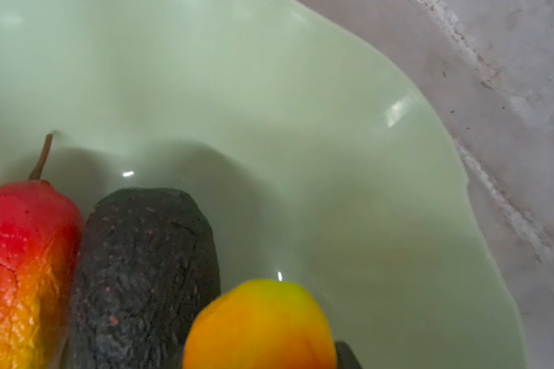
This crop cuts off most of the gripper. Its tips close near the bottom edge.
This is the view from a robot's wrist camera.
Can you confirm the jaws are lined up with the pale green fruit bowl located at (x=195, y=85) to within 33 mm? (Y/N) N
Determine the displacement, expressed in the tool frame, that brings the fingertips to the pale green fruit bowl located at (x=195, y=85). left by 21 mm / up by 48 mm / forward by 67 mm
